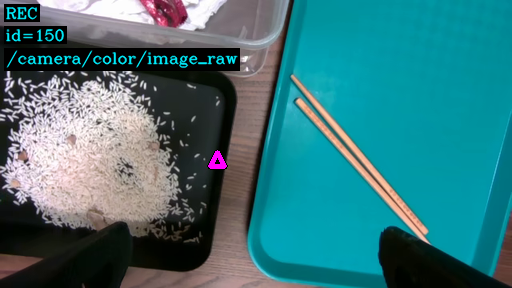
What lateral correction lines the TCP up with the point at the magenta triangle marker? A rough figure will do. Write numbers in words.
four centimetres left
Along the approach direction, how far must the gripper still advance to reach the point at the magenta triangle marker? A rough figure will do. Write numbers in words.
seventeen centimetres
